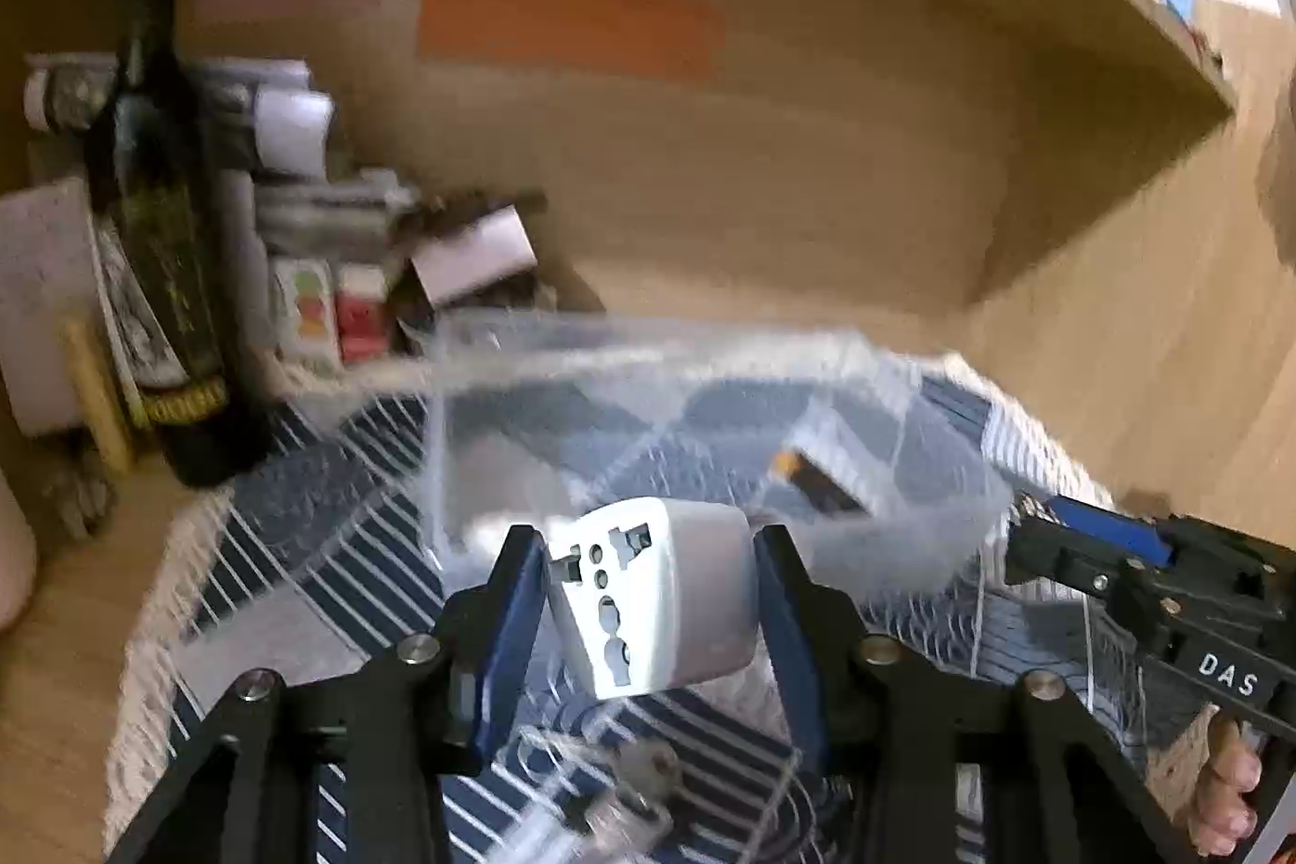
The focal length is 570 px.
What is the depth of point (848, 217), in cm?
43.7
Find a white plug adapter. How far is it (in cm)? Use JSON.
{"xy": [653, 583], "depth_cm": 9.3}
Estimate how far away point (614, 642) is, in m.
0.10
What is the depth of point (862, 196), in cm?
42.8
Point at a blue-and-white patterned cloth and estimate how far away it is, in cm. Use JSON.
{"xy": [303, 536], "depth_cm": 22.6}
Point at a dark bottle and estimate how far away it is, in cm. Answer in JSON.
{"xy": [188, 336], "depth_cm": 19.8}
